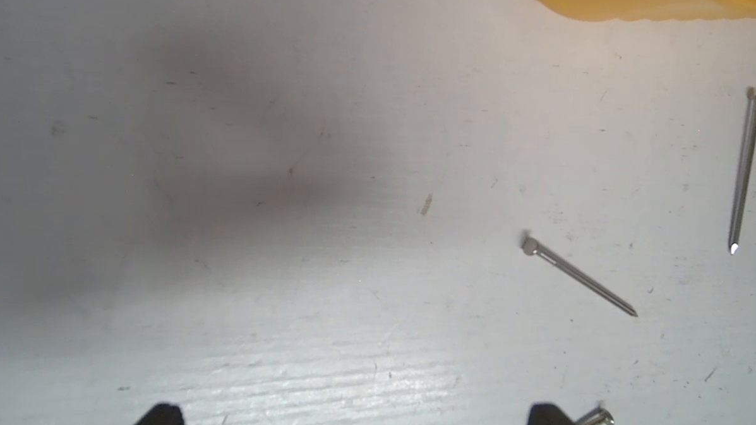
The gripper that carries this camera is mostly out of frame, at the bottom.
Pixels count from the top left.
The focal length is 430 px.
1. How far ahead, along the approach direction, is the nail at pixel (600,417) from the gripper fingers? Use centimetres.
Roughly 6.6 centimetres.
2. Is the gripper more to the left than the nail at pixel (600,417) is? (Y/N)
Y.
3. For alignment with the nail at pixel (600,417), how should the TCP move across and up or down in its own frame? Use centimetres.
Right: 11.0 centimetres, then down: 9.0 centimetres.
